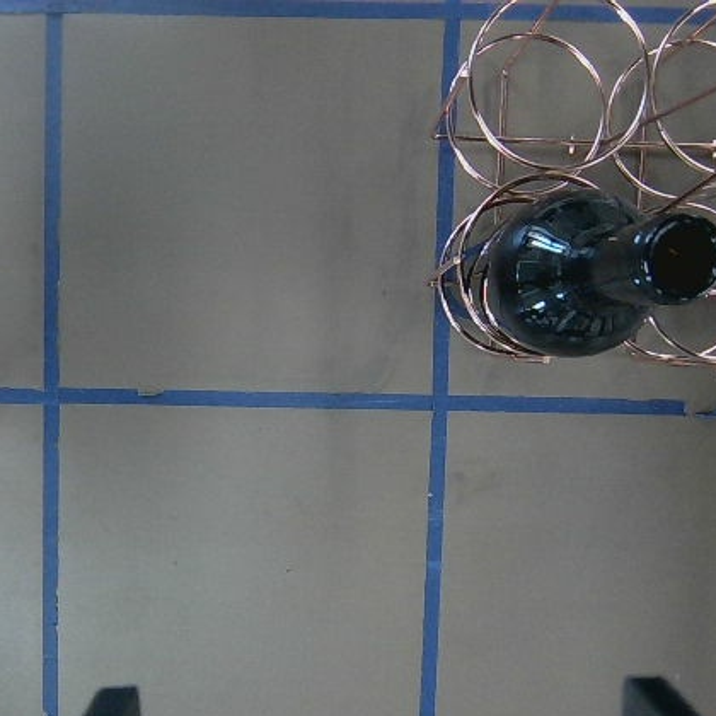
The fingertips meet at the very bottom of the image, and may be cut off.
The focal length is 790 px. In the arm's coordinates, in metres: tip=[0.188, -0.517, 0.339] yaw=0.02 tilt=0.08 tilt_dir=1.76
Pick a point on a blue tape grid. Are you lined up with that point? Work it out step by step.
Blue tape grid: pixel (53, 396)
Spot straight below the gripper: (345, 491)
Error right in the picture ≈ -0.184 m
Error up in the picture ≈ 0.063 m
Picture right, in the arm's axes = (cos(yaw), sin(yaw)) = (cos(0.02), sin(0.02)) = (1.000, 0.020)
Picture up, in the arm's axes = (-sin(yaw), cos(yaw)) = (-0.020, 1.000)
Move = error right × picture right + error up × picture up = -0.184 × (1.000, 0.020) + 0.063 × (-0.020, 1.000) = (-0.185, 0.059) m
New position = tip + move = (0.188, -0.517) + (-0.185, 0.059) = (0.003, -0.458) m
Distance to move = √((-0.185)² + 0.059²) = 0.194 m
Lined up (within 0.02 m)? 0.194 ≥ 0.02, so no
